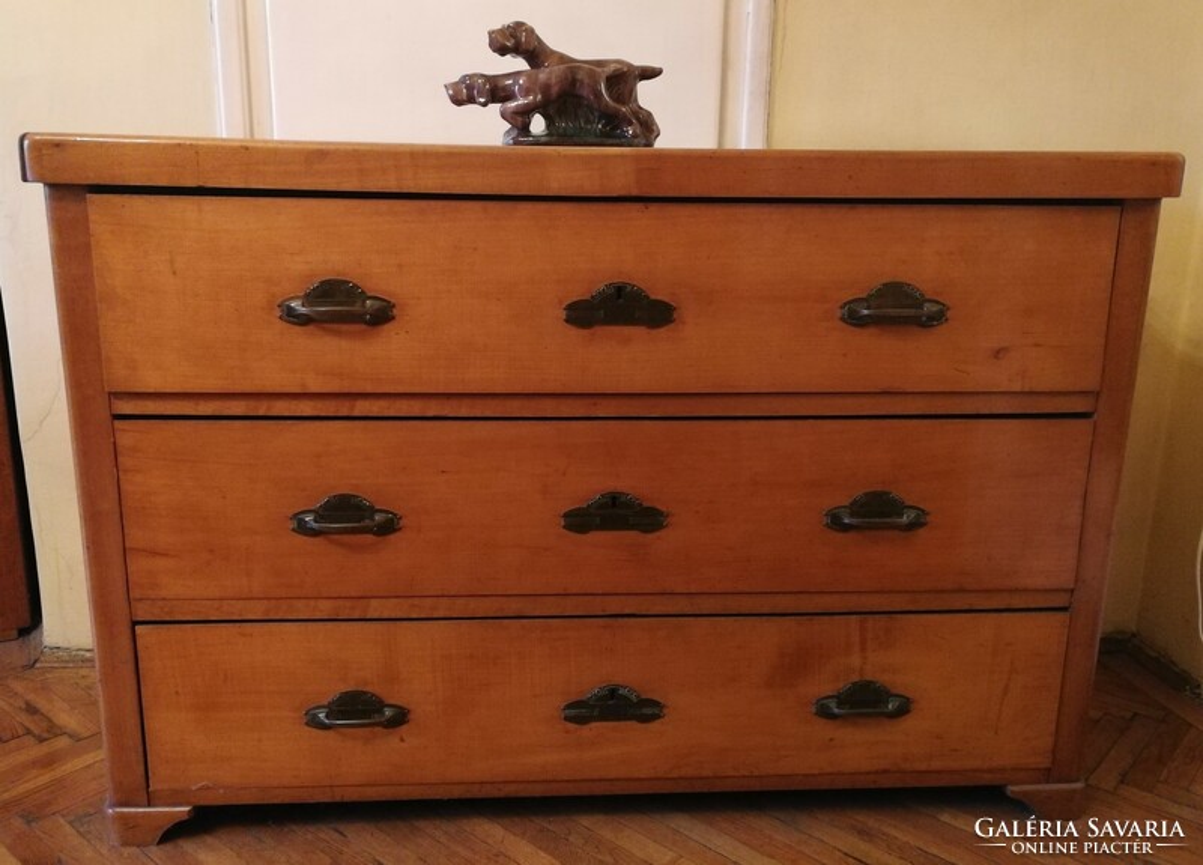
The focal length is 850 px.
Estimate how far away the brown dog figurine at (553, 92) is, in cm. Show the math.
Endpoints: (462, 75), (657, 139)
True span ~ 24.2 cm
Span in pixels = sqrt((657 - 462)**2 + (139 - 75)**2) = 205 px
Depth = focal length * true span / span in pixels = 850 * 24.2 / 205 = 100.3 cm
